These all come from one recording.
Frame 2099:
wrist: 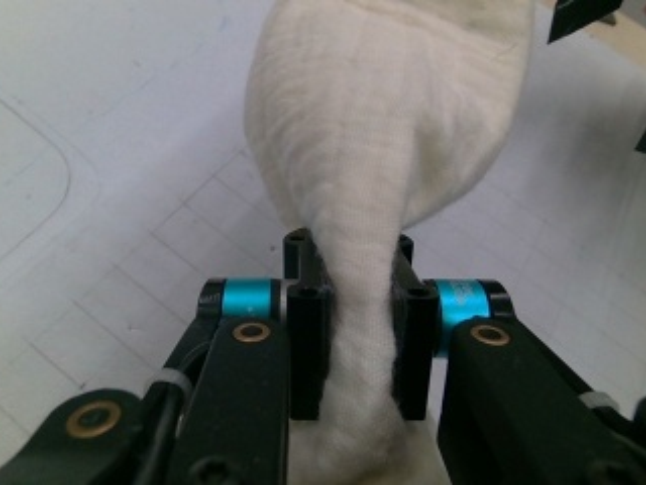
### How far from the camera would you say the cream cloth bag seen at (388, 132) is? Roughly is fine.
10 cm.

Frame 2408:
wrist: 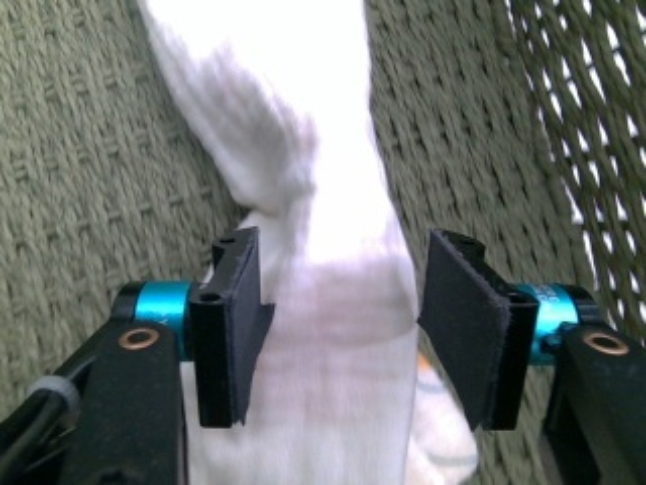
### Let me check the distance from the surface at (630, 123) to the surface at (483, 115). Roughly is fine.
5 cm.

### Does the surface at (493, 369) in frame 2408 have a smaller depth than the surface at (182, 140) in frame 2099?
Yes.

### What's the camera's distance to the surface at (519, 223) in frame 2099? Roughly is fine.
24 cm.

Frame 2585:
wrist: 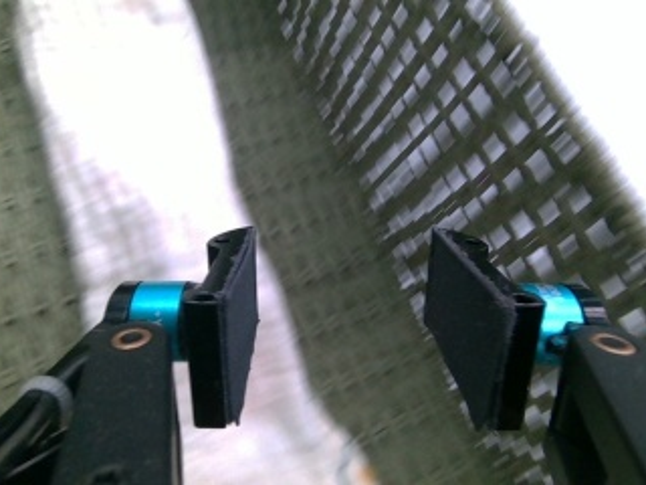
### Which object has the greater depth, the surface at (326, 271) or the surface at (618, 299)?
The surface at (326, 271).

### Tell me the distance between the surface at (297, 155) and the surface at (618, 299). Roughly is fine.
15 cm.

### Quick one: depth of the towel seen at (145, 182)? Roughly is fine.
19 cm.

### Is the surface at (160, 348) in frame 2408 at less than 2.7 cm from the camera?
No.

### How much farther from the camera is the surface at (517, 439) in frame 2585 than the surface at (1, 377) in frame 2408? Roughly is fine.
5 cm.

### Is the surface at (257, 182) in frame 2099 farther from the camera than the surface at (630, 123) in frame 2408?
Yes.

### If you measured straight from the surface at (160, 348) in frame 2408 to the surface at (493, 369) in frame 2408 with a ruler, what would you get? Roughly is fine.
5 cm.

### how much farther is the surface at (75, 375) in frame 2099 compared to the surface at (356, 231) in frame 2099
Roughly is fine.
5 cm.

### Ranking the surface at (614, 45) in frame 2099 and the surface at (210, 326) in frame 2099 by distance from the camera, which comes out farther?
The surface at (614, 45) in frame 2099.

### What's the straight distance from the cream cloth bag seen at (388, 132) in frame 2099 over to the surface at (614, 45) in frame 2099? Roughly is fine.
34 cm.

